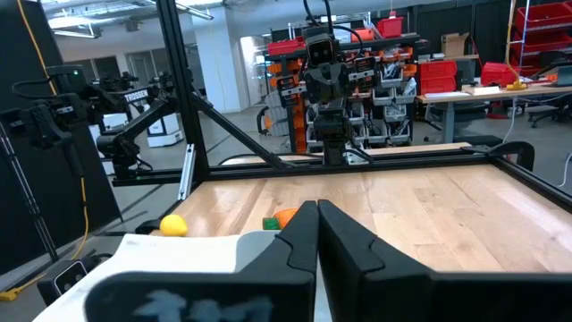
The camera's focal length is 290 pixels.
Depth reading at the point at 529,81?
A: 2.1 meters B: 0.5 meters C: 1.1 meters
A: 2.1 meters
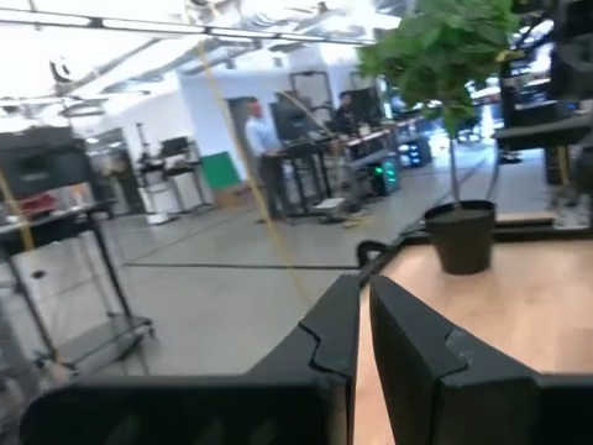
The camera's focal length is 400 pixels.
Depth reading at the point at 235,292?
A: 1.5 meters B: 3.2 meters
B: 3.2 meters
